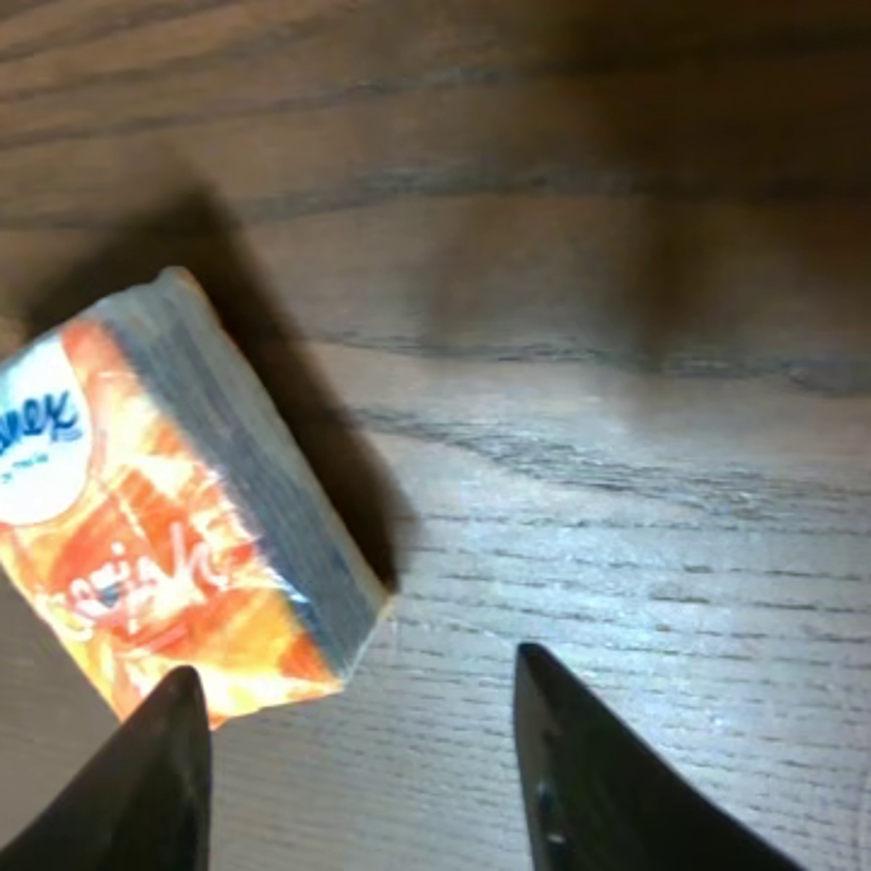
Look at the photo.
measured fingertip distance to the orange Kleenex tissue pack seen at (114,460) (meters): 0.053
